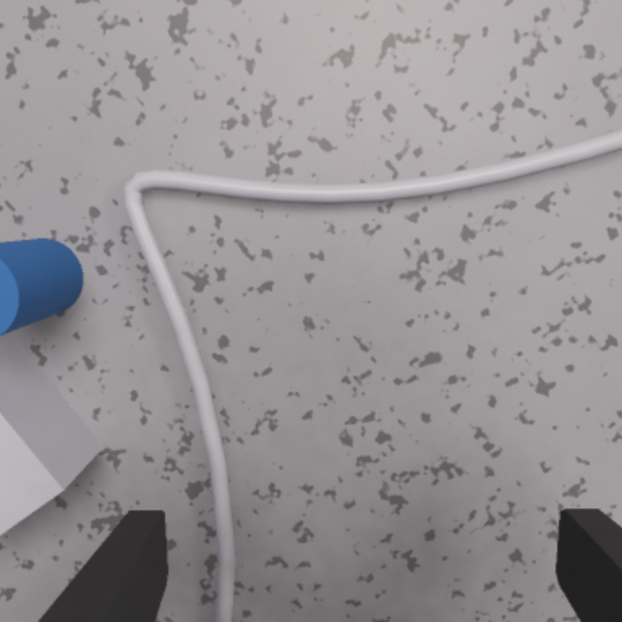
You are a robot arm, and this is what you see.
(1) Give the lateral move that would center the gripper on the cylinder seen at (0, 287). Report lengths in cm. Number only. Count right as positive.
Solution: -7.8
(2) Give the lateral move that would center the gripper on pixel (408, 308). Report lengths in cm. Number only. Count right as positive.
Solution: 1.8
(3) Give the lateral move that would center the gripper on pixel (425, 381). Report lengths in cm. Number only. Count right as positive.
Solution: 2.3
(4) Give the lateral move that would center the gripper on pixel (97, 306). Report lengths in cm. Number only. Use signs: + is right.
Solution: -6.9
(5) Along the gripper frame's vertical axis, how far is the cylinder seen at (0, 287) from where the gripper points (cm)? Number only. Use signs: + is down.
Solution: -4.6
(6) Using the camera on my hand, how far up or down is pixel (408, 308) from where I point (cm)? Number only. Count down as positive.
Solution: -3.6
